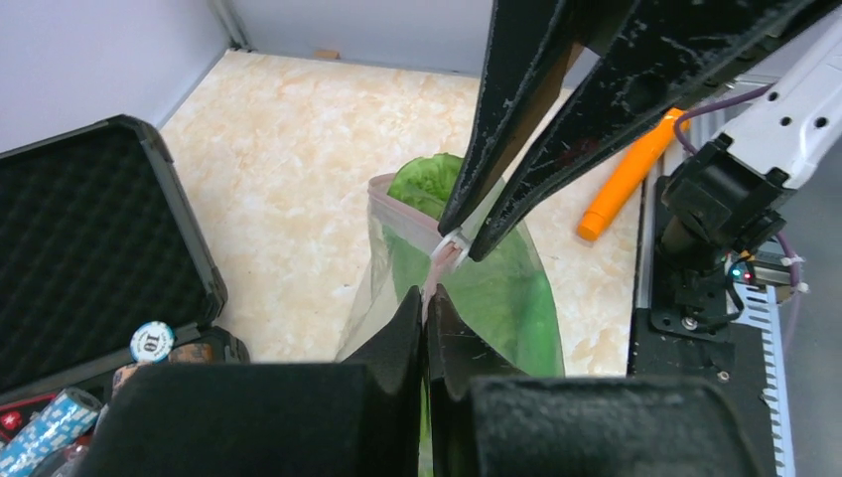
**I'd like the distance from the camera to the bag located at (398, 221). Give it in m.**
0.175 m

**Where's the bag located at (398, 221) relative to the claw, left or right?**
Left

